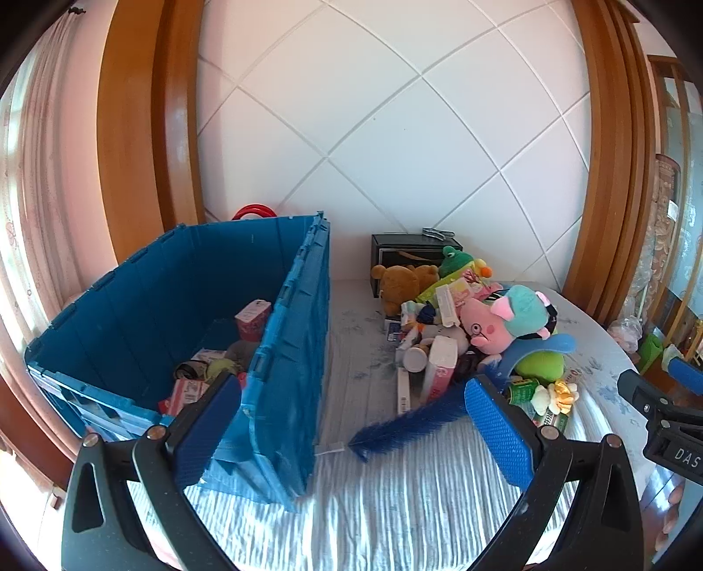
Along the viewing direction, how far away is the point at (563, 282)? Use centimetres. 89.5
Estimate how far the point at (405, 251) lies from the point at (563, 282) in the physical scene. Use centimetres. 76.8
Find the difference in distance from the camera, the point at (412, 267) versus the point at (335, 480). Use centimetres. 36.9
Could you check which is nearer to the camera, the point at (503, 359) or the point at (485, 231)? point at (503, 359)
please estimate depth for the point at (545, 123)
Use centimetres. 60.1
